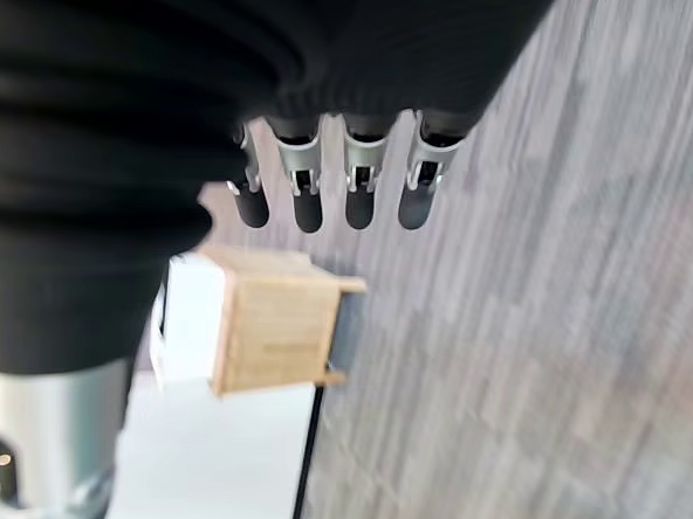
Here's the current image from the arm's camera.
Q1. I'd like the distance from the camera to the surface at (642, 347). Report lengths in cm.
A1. The camera is 64.0 centimetres from the surface at (642, 347).

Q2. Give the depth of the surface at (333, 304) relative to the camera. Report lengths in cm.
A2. Around 116.7 centimetres.

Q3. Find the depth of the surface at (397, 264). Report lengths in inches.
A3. I'd say 42.3 inches.

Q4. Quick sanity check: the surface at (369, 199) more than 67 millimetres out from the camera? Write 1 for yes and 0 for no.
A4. 1

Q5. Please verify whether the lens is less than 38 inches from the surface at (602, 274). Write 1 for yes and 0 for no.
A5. 1

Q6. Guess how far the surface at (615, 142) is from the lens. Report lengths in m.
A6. It's about 0.694 metres away.

